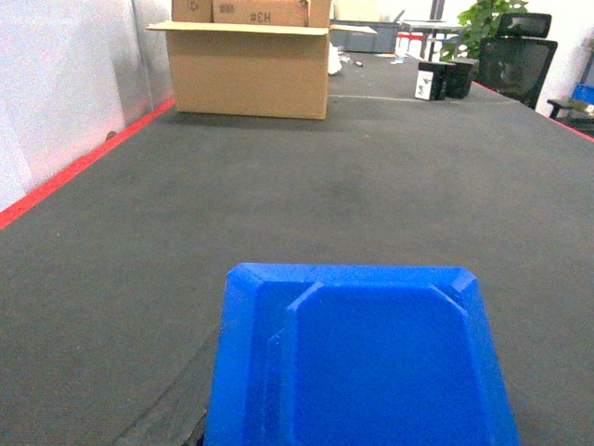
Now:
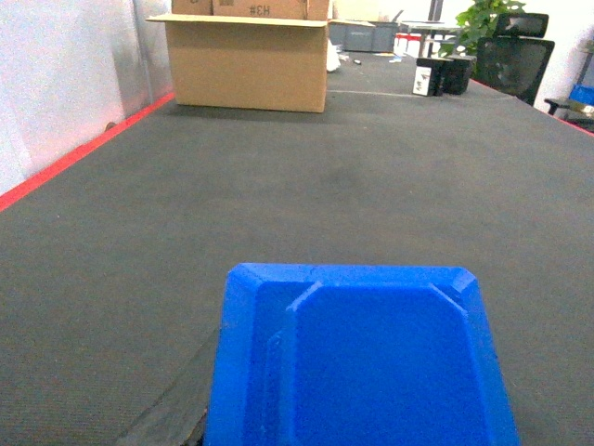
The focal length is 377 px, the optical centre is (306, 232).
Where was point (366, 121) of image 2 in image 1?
[367, 128]
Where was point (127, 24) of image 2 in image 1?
[127, 33]
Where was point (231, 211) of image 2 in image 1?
[232, 227]
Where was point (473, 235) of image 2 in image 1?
[477, 252]
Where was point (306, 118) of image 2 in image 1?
[307, 125]
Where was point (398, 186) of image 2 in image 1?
[400, 198]
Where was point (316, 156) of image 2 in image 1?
[317, 167]
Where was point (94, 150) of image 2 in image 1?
[94, 161]
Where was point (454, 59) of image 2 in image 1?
[456, 62]
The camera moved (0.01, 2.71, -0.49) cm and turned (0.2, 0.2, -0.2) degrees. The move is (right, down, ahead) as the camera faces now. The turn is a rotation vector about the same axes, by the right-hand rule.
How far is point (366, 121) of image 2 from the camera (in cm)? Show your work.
In image 1: (367, 128)
Lens distortion: small
With the camera's turn undone = (367, 128) rotated by (-0.2, -0.2, 0.2) degrees = (366, 130)
Parallax in y = 130 - 121 = 9 px, too small to triangulate
Estimated depth ≈ 108.9 cm
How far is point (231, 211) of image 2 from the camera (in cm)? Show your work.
In image 1: (232, 227)
Lens distortion: small
With the camera's turn undone = (232, 227) rotated by (-0.2, -0.2, 0.2) degrees = (231, 228)
Parallax in y = 228 - 211 = 17 px
Pixels from centre = 228 - 232 = -4 px
Depth = (focal length * move down - pixels from centre * move ahead) / parallax = (377 * 2.71 - (-4) * (-0.49)) / 17 = (1021.67 - 1.96) / 17 = 1019.71 / 17 = 60.0 cm
